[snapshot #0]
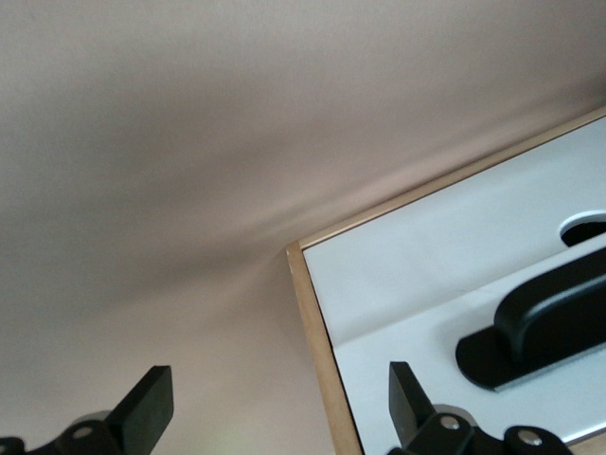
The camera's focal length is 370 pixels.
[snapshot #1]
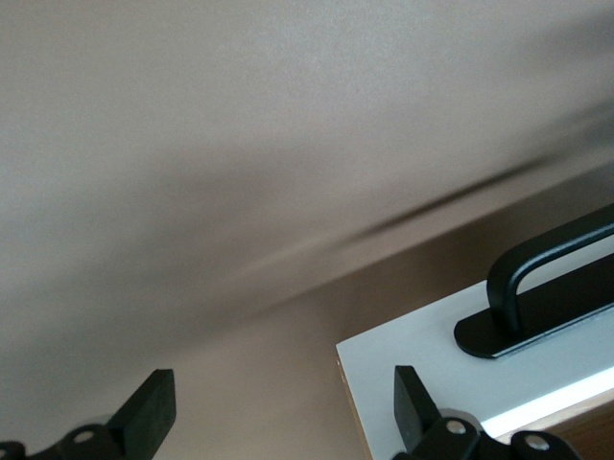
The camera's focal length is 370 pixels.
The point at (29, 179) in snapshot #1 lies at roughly 10 inches from the camera.
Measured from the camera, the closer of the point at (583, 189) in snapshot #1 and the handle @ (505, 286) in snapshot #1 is the handle @ (505, 286) in snapshot #1.
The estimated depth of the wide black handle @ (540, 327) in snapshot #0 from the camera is 7 inches.
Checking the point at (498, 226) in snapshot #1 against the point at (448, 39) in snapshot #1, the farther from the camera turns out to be the point at (498, 226) in snapshot #1.
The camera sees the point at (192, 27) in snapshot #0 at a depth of 8 inches.
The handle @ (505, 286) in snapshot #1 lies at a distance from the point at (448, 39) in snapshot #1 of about 7 inches.
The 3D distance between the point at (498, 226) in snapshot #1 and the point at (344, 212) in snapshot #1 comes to 5 inches.
